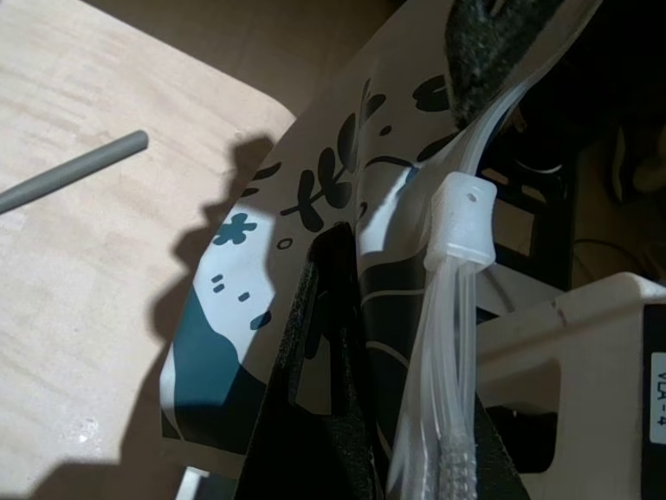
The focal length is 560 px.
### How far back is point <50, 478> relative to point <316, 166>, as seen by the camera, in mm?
122

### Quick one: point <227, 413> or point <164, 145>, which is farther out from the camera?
point <164, 145>

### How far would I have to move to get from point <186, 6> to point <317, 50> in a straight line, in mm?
335

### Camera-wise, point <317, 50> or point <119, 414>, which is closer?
point <119, 414>

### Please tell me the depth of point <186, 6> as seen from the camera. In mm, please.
1292

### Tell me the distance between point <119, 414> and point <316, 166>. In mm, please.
207

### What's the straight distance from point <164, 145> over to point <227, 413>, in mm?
267

